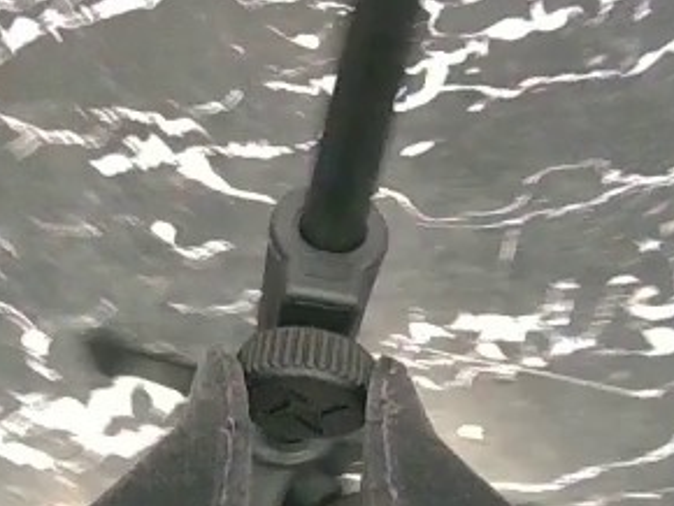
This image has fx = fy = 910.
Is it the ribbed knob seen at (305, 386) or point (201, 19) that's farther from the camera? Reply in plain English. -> The more distant is point (201, 19).
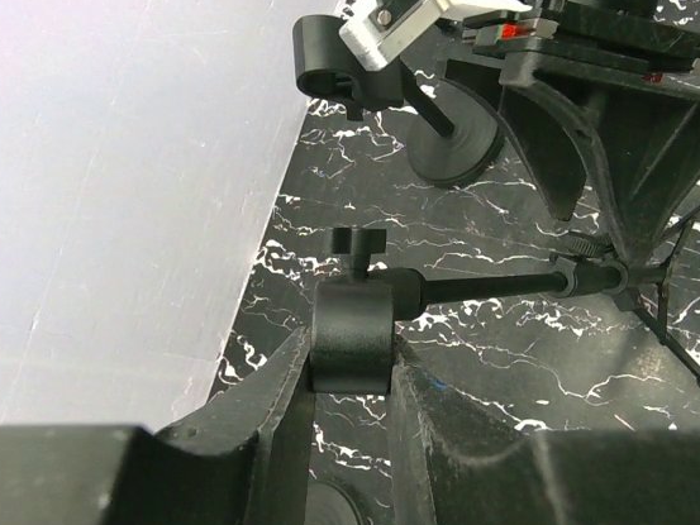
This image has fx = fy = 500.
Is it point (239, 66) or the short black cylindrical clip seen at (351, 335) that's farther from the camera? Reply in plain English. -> The more distant is point (239, 66).
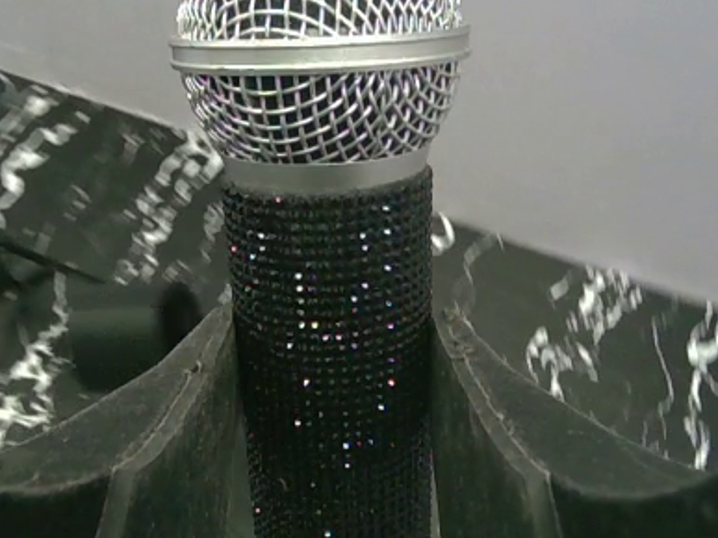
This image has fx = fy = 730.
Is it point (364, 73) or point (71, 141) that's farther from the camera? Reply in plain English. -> The more distant is point (71, 141).
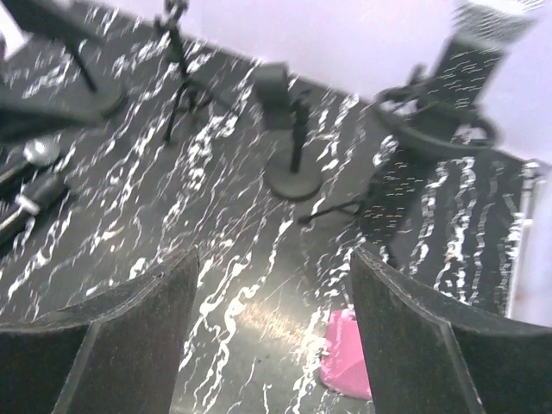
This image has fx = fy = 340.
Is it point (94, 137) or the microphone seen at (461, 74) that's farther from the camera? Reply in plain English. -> The more distant is point (94, 137).
